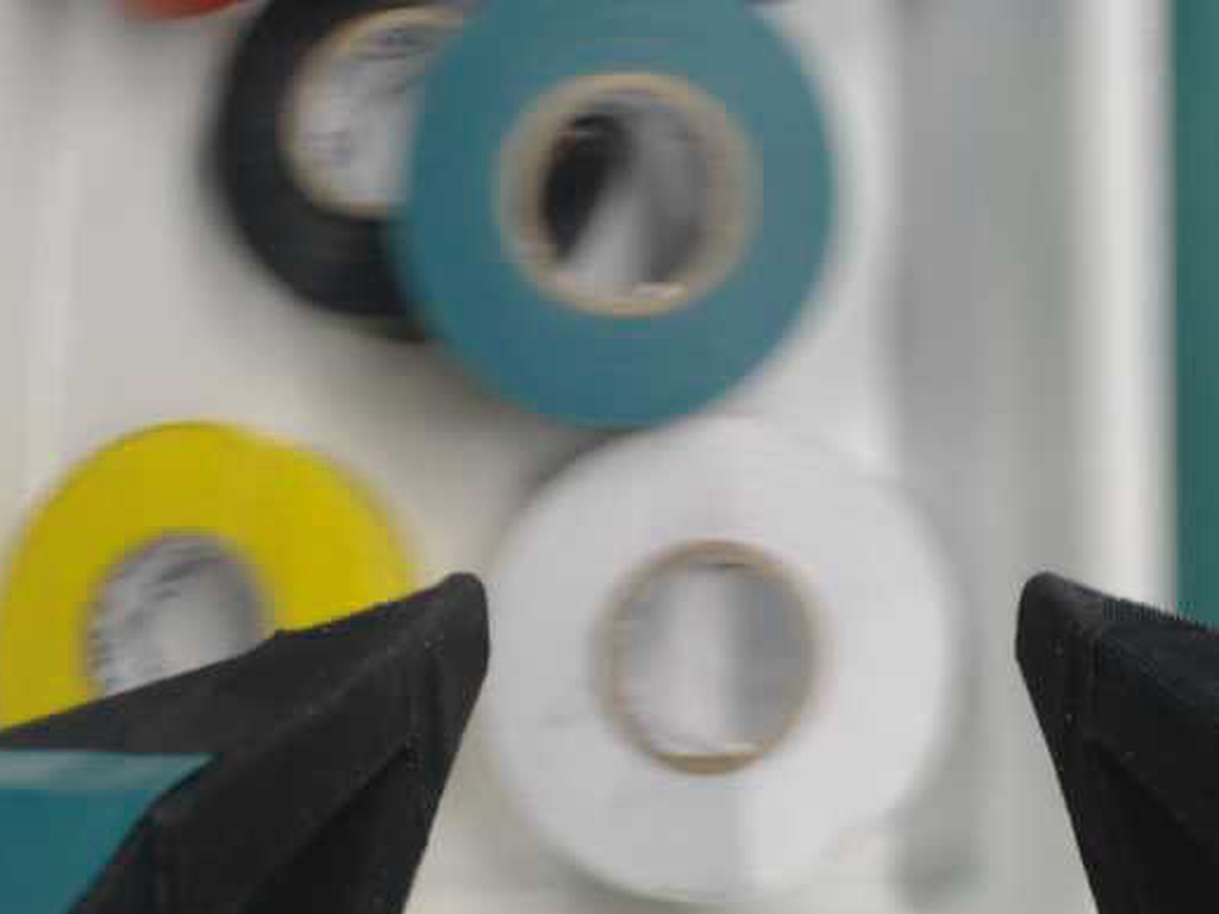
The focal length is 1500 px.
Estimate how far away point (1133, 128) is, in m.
0.203
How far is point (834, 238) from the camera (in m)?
0.232
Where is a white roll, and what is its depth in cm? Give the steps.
Position in the image: (722, 616)
Opposite edges: (701, 901), (738, 419)
Size in the image = √((738 − 701)² + (901 − 419)²) = 483 px
Actual size ≈ 7.5 cm
Depth = focal length × actual size ÷ size in the image = 1500 × 7.5 ÷ 483 = 23.3 cm
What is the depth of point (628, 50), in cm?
22.4
